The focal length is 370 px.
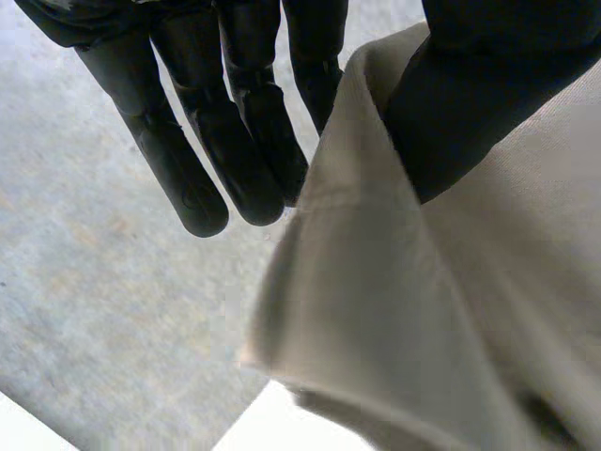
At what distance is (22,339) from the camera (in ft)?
2.014

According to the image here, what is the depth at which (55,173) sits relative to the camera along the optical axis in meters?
0.633

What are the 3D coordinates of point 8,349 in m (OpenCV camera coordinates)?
(-0.487, 0.201, 0.609)

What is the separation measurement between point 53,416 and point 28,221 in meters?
0.336

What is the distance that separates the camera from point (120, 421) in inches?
25.60

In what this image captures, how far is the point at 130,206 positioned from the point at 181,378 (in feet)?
1.081

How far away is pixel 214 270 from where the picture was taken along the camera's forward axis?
70.0cm

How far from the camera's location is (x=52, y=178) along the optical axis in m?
0.632

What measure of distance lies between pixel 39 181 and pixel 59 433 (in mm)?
433

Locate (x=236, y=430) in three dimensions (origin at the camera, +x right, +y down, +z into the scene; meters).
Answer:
(-0.120, 0.371, 0.672)

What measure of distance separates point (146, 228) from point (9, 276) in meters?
0.228

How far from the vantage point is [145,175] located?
67.3cm

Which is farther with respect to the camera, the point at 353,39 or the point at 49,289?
the point at 353,39

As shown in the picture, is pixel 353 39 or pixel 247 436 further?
pixel 353 39

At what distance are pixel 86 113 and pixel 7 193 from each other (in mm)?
187

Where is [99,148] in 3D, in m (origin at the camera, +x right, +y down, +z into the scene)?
(-0.361, -0.142, 0.653)

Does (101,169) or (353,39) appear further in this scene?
(353,39)

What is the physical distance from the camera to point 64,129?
0.638m

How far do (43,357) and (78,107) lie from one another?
0.436 metres

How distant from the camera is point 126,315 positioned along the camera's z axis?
2.156ft

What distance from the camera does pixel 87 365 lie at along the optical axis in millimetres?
639
